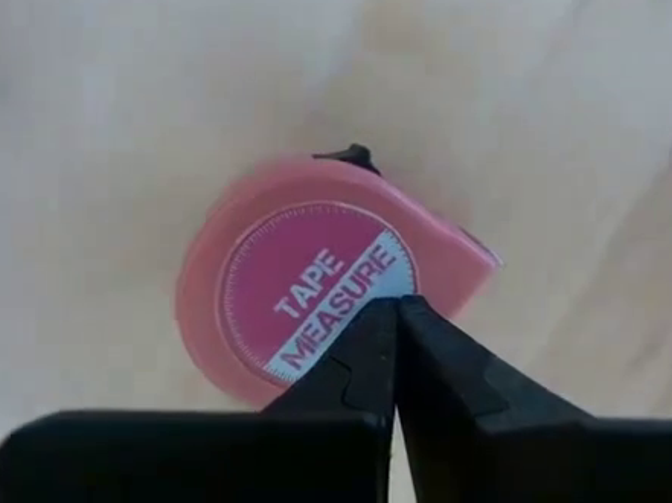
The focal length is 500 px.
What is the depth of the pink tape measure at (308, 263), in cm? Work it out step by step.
Physical span ≈ 5.7 cm
Opposite edges: (179, 325), (422, 209)
Span in the image = √((422 − 179)² + (325 − 209)²) = 269 px
Depth = focal length × physical span ÷ span in the image = 500 × 5.7 ÷ 269 = 10.6 cm
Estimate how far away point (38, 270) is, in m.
0.112
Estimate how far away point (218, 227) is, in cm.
10.1
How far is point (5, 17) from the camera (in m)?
0.098
